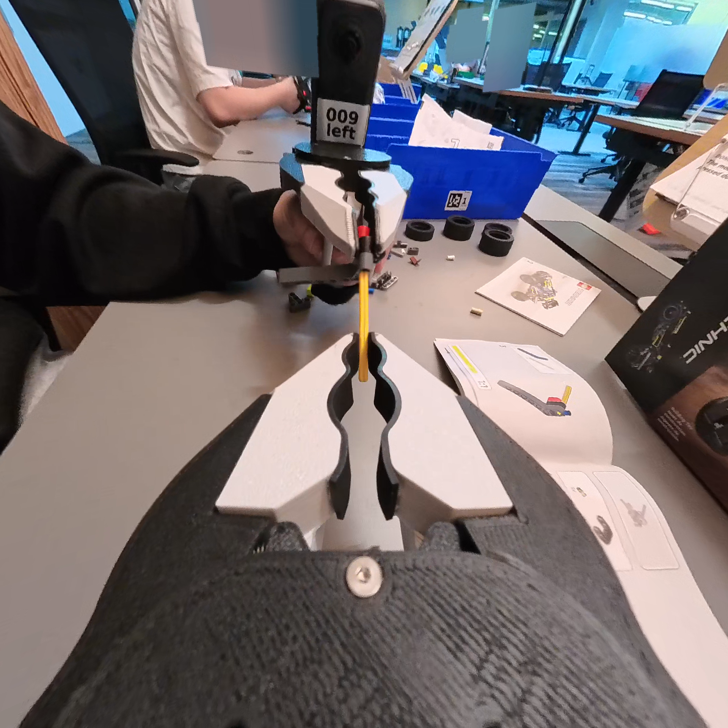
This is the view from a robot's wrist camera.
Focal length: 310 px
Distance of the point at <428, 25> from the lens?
40.0 inches.
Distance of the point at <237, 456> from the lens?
2.9 inches.
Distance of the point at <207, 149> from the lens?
41.9 inches.
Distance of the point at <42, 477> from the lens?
6.9 inches.
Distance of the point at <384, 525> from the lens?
6.9 inches.
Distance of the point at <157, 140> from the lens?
40.6 inches.
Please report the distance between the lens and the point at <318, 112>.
9.0 inches.
